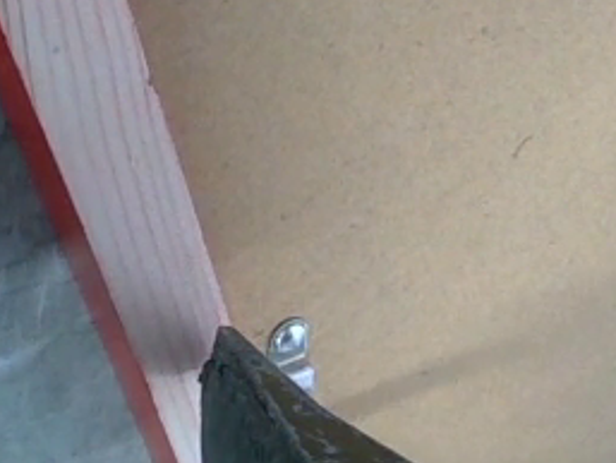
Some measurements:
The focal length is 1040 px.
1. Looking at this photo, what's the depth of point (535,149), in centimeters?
19.0 cm
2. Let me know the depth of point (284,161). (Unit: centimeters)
15.7 cm
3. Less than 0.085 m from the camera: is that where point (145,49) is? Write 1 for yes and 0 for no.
0
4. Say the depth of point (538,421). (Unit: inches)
9.3 in
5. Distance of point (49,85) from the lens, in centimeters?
12.8 cm
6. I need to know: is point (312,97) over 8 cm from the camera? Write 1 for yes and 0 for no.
1
